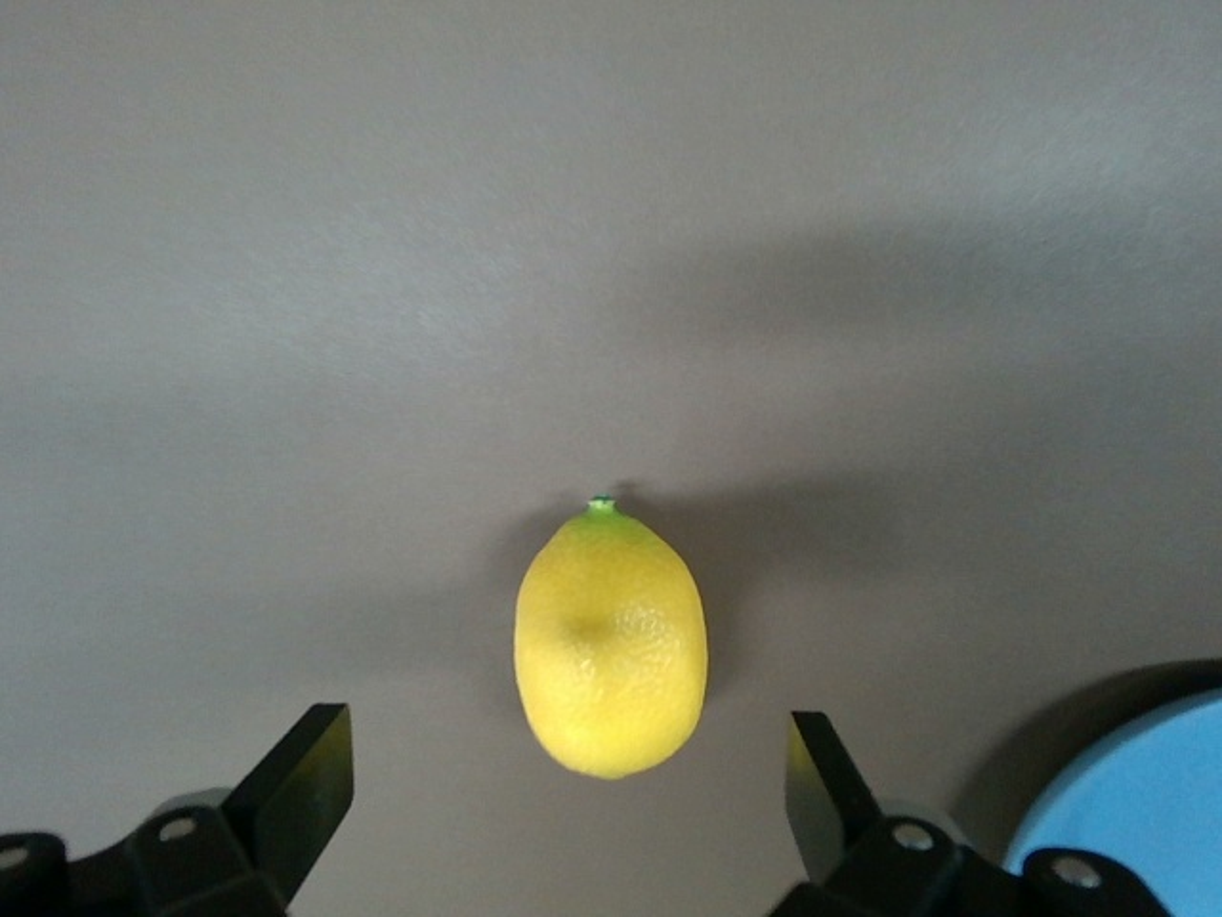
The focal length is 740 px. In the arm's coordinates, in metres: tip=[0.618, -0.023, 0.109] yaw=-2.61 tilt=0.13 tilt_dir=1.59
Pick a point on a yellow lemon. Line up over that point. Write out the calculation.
Yellow lemon: at (608, 635)
Where the gripper would land: (592, 644)
Offset right in the picture ≈ 0.005 m
Offset up in the picture ≈ 0.002 m
Picture right, in the arm's axes = (cos(yaw), sin(yaw)) = (cos(-2.61), sin(-2.61)) = (-0.862, -0.507)
Picture up, in the arm's axes = (-sin(yaw), cos(yaw)) = (0.507, -0.862)
Move = offset right * picture right + offset up * picture up = 0.005 * (-0.862, -0.507) + 0.002 * (0.507, -0.862) = (-0.003, -0.004) m
Target = tip + move = (0.618, -0.023) + (-0.003, -0.004) = (0.615, -0.027) m
Length of the move = sqrt((-0.003)^2 + (-0.004)^2) = 0.005 m
Already lined up (within 0.02 m)? 0.005 < 0.02, so yes
